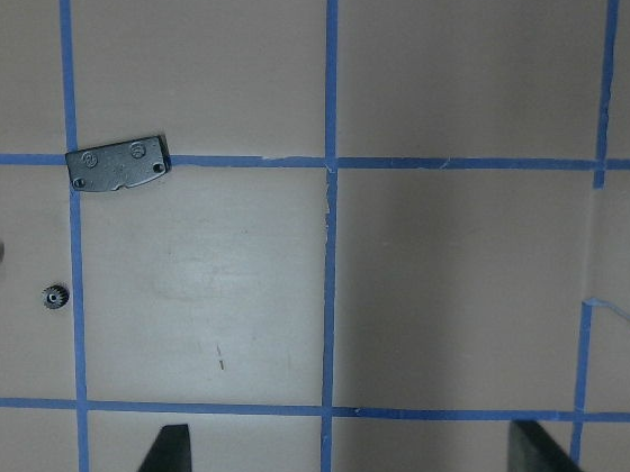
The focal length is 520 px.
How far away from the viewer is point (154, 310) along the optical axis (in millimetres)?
496

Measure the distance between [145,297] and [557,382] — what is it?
0.402 meters

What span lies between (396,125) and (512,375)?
0.262 meters

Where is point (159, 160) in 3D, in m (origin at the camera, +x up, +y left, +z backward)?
(0.069, 0.141, -0.471)

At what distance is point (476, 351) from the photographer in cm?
49.7

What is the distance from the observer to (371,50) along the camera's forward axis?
0.468m

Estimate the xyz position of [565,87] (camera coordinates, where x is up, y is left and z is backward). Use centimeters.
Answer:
(13.3, -22.3, -47.0)

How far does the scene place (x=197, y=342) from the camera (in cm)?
49.9

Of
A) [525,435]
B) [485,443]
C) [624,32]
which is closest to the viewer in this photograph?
[525,435]

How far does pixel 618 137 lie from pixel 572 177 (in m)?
0.053

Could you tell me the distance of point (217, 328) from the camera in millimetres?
498

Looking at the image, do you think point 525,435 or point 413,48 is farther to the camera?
point 413,48

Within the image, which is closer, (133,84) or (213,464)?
(133,84)

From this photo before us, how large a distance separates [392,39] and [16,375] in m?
0.479

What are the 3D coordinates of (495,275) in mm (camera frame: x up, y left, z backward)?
(-37, -168, -489)

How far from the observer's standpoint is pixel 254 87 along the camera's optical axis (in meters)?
0.473

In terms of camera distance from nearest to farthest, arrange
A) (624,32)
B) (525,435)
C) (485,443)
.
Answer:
(525,435)
(624,32)
(485,443)

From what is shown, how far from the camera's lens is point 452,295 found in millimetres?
492

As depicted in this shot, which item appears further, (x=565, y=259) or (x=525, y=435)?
(x=565, y=259)

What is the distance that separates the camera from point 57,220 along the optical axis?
19.21 inches

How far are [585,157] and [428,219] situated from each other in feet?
0.495

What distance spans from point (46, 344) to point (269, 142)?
0.292 meters

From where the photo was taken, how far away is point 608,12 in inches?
18.23
